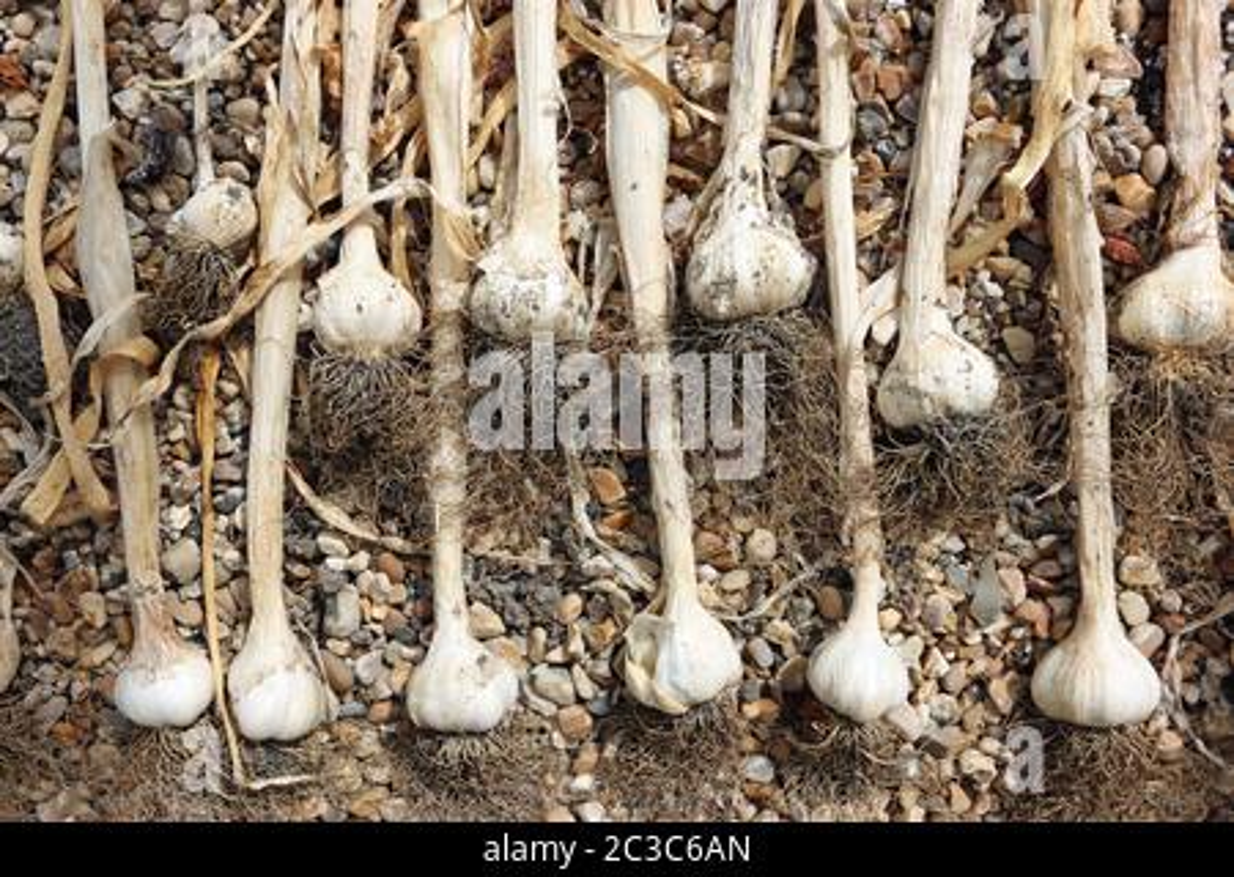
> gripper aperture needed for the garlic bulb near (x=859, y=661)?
4.0 centimetres
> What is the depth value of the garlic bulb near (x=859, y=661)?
84.8 centimetres
